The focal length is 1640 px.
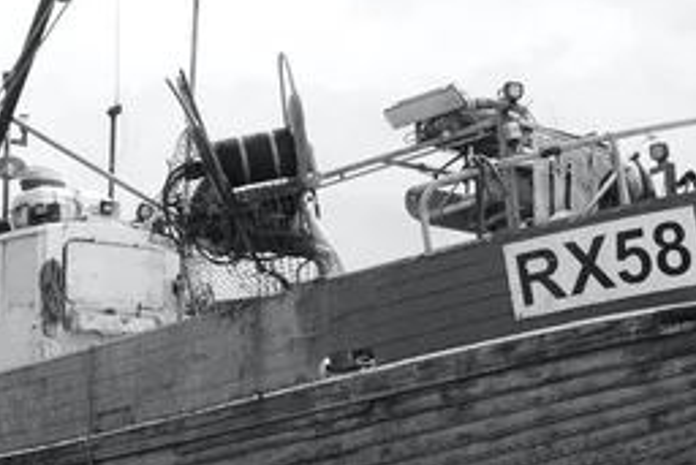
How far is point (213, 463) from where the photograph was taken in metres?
8.32

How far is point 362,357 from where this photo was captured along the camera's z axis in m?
7.92

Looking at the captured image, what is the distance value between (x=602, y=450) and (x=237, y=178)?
2.88m

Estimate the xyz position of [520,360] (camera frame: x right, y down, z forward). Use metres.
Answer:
(0.78, 0.58, 7.55)

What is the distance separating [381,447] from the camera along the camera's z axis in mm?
7832

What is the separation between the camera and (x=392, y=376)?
7787mm

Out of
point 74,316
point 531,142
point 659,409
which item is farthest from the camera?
point 74,316

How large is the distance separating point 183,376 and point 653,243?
8.24ft

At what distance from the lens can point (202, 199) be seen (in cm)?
947

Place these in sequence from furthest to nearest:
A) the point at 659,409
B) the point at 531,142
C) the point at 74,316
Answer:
the point at 74,316, the point at 531,142, the point at 659,409

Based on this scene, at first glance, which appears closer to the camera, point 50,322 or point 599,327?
point 599,327

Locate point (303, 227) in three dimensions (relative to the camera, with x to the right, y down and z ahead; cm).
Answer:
(-26, -3, 944)

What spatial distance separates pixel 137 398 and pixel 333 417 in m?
1.26

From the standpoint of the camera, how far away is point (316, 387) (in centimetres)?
800

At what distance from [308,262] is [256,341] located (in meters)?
1.34

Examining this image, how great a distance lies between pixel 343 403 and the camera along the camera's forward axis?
791 cm

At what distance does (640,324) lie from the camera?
293 inches

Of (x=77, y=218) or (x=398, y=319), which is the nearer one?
(x=398, y=319)

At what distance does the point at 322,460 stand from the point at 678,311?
1.85 m

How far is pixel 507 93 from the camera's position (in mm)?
8737

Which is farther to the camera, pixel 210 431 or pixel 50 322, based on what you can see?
pixel 50 322

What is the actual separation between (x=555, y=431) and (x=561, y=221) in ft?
3.13

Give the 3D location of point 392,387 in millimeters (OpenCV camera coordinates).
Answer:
(212, 733, 7788)
